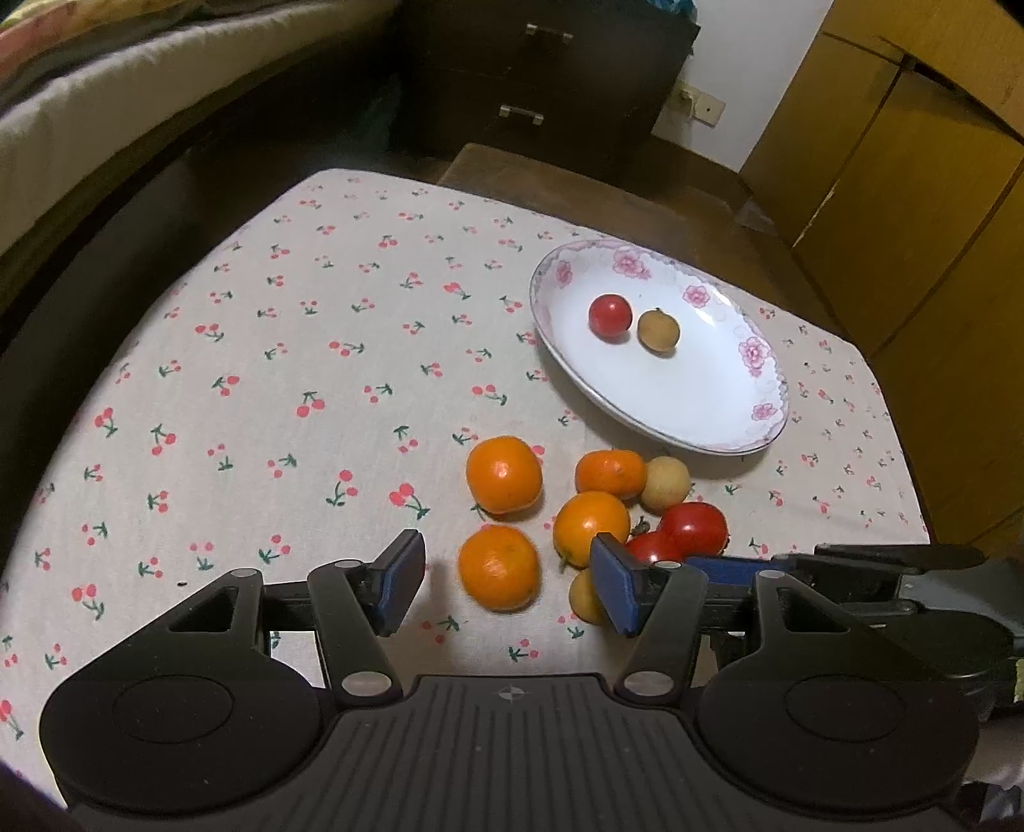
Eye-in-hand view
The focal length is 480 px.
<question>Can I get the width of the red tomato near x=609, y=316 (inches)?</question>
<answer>Close to 1.1in.</answer>
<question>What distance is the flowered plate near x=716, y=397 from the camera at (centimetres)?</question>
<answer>It's roughly 30.6cm from the lens.</answer>
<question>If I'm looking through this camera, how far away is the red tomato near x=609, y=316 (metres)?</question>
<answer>The camera is 0.291m from the red tomato near x=609, y=316.</answer>
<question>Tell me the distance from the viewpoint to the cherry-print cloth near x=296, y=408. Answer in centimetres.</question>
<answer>Its depth is about 21.9cm.</answer>
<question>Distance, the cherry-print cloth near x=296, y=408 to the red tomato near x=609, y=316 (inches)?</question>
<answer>Estimated: 7.6in.</answer>
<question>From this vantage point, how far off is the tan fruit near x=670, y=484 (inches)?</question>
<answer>The depth is 9.1in.</answer>
